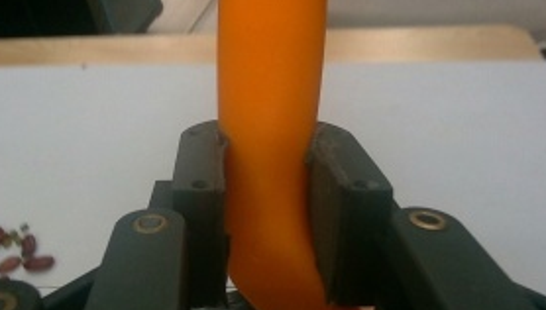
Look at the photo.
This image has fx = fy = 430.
How far away does the surface at (6, 259) sit from the point where this was shot in centimeters?
22.6 centimeters

Depth reading at the orange handle near (272, 75) in centimeters?
8.5 centimeters

Depth to the surface at (466, 212), please. Report lengths in centimeters.
23.7 centimeters

What's the z-distance of the surface at (244, 97) from the camera in centimeters?
8.6 centimeters

Find the depth of the surface at (370, 191). Report lengths in centimeters.
7.6 centimeters

The surface at (297, 167) is how far from the camera in centimeters?
9.1 centimeters

Work out whether the surface at (399, 263) or the surface at (124, 167) is the more distant one.
the surface at (124, 167)

